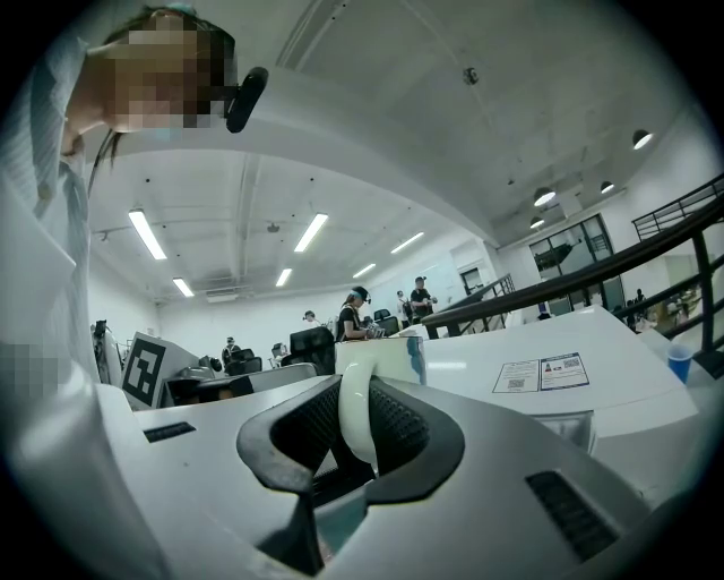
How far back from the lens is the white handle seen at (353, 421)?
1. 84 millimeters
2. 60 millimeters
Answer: 1
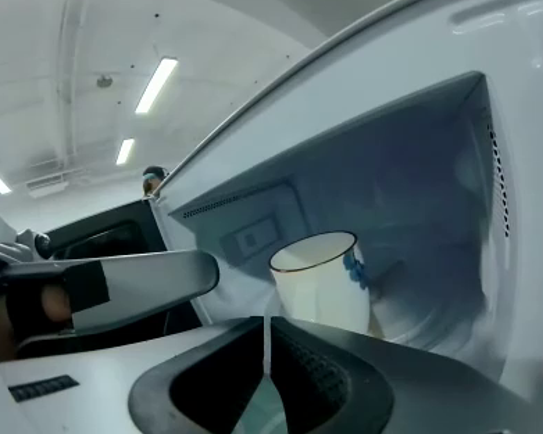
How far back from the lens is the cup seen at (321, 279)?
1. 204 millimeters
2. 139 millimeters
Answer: 2
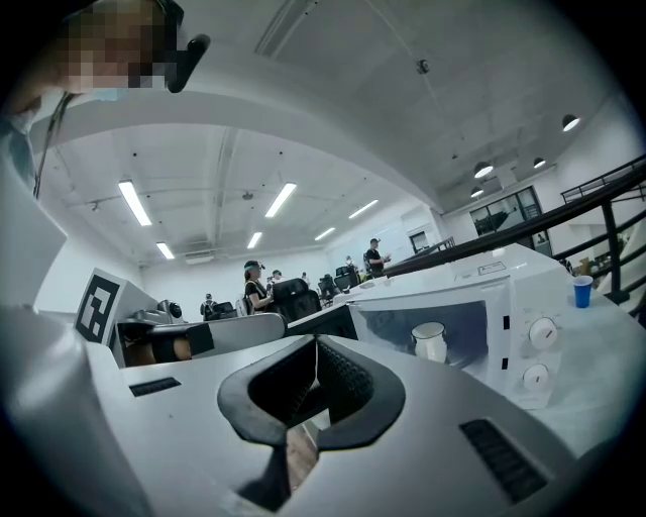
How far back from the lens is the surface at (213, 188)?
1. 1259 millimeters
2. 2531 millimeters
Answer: 2
